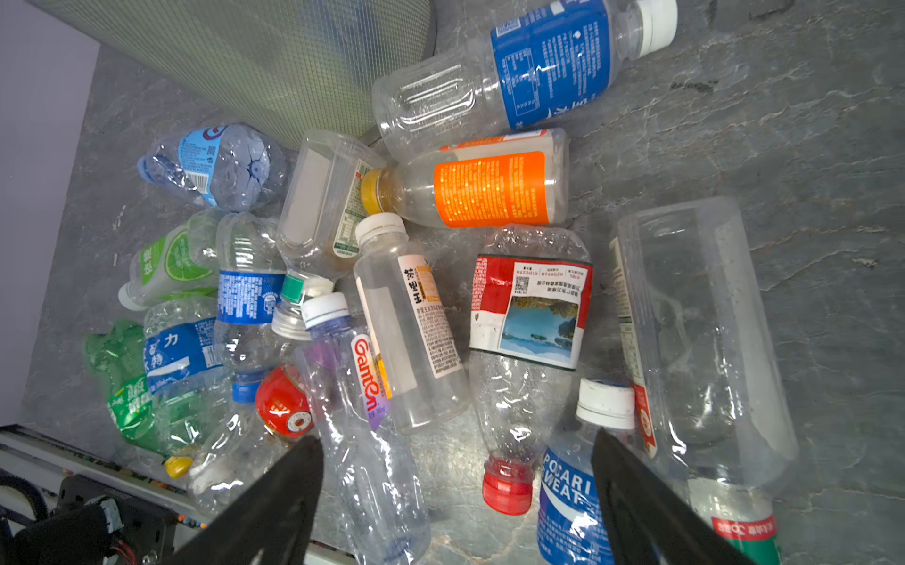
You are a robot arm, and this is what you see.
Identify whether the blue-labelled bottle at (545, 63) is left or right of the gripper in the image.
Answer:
Right
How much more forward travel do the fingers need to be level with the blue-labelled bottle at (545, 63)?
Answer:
178 mm
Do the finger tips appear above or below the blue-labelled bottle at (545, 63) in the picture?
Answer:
Below
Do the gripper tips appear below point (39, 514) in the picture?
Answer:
No
